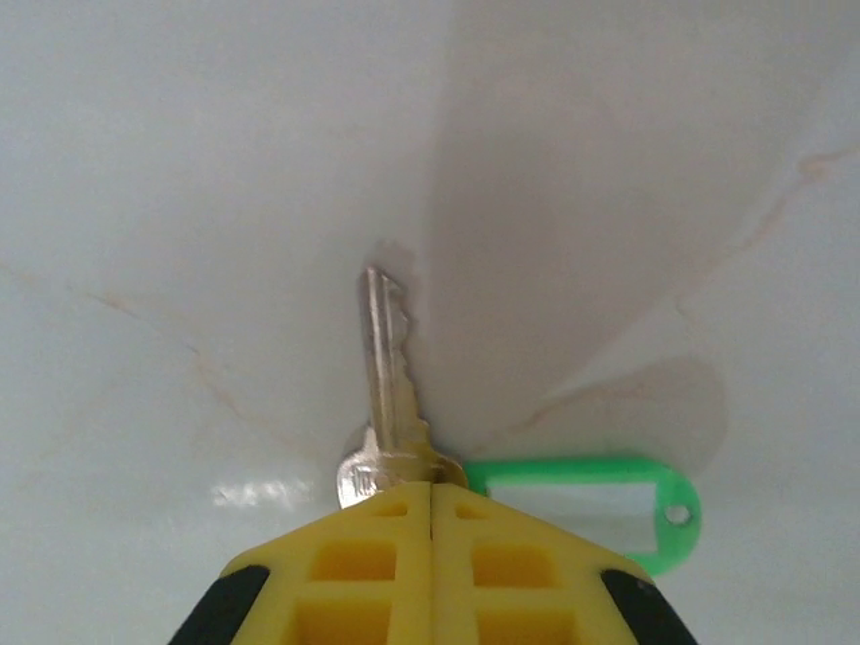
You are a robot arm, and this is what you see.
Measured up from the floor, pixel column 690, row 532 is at 0.0 cm.
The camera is 9.0 cm above the floor.
